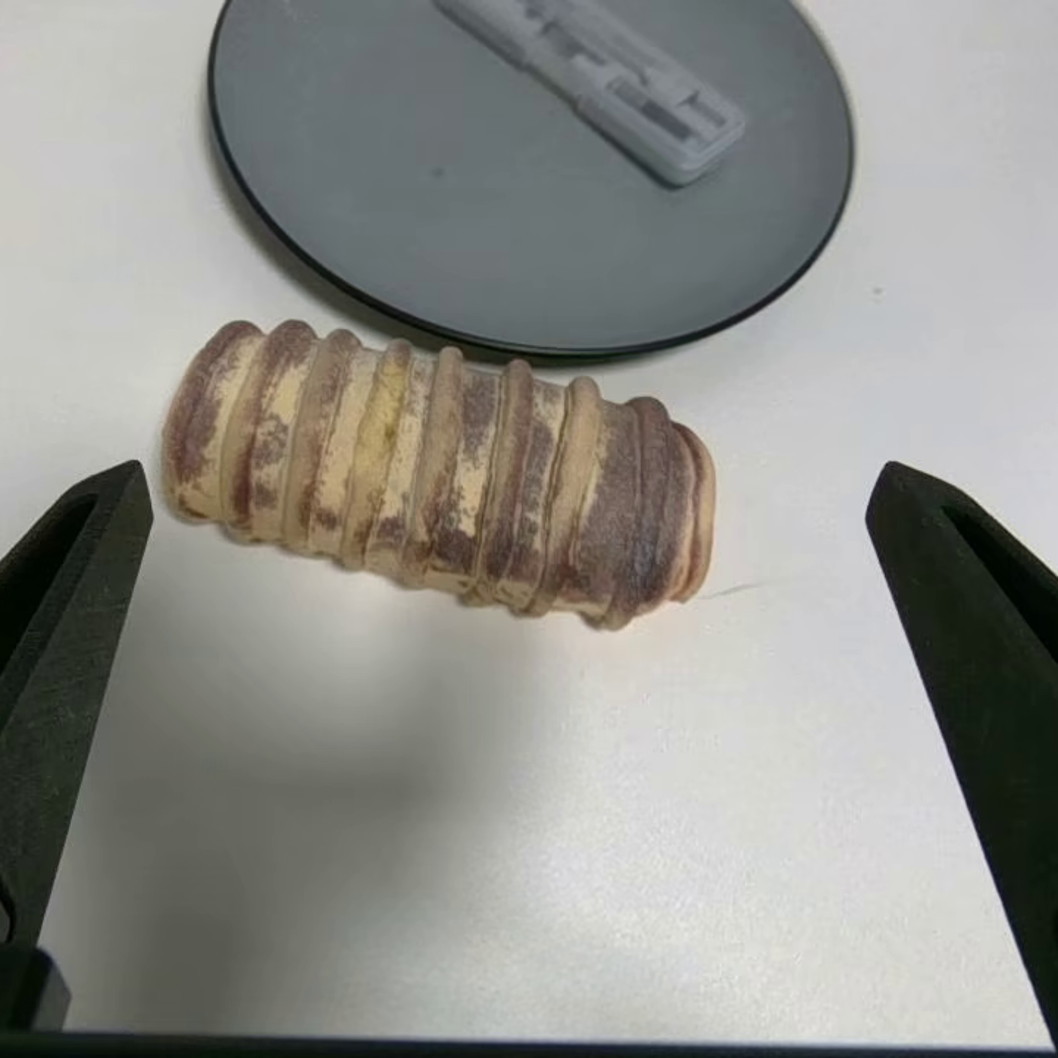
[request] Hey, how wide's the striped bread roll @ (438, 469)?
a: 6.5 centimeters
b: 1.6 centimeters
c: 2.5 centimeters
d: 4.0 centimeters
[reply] a
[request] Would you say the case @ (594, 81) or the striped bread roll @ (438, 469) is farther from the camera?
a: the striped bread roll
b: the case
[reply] b
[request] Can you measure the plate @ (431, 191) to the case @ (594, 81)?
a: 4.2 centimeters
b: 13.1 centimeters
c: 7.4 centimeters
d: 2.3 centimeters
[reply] c
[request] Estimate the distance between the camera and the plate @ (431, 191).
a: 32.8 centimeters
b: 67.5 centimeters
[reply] a
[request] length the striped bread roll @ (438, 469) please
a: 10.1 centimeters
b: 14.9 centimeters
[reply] b
